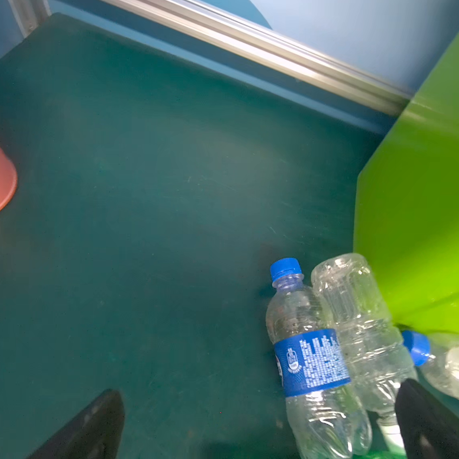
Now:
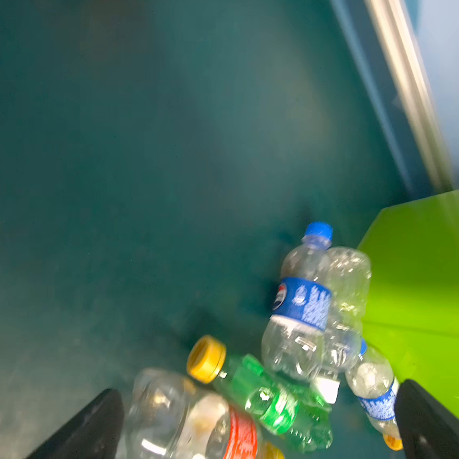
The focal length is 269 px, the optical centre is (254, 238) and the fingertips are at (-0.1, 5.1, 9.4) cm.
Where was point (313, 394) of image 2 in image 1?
[392, 453]
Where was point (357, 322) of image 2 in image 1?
[388, 332]
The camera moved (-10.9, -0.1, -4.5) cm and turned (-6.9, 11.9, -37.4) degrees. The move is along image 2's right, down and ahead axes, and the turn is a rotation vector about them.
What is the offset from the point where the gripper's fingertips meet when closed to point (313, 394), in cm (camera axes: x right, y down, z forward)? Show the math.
Same point in image 1: (392, 453)
Lens distortion: small
Corrected for the turn = (392, 453) rotated by (6.9, -11.9, 37.4) degrees = (195, 419)
Parallax in x = 195 − 313 = -118 px
Pixels from centre = 195 − 254 = -59 px
Depth = (focal length × move right − pixels from centre × move ahead) ÷ parallax = (269 × (-10.9) − (-59) × (-4.5)) ÷ (-118) = (-2932.1 − 265.5) ÷ (-118) = -3197.6 ÷ (-118) = 27.1 cm
Right of the camera ≈ 5.9 cm
Down from the camera ≈ 14.6 cm
Offset = (right, down, depth) − fingertips = (5.9, 14.6, 27.1) − (-0.1, 5.1, 9.4) = (6.0, 9.5, 17.7) cm
Between the fingers? no
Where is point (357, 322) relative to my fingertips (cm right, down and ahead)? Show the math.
Same point in image 1: (388, 332)
Lens distortion: small
Corrected for the turn = (388, 332) rotated by (6.9, -11.9, 37.4) degrees = (258, 334)
Parallax in x = 258 − 357 = -99 px
Pixels from centre = 258 − 254 = 4 px
Depth = (focal length × move right − pixels from centre × move ahead) ÷ parallax = (269 × (-10.9) − 4 × (-4.5)) ÷ (-99) = (-2932.1 − (-18)) ÷ (-99) = -2914.1 ÷ (-99) = 29.4 cm
Right of the camera ≈ 11.2 cm
Down from the camera ≈ 8.5 cm
Offset = (right, down, depth) − fingertips = (11.2, 8.5, 29.4) − (-0.1, 5.1, 9.4) = (11.3, 3.4, 20.0) cm
Between the fingers? no
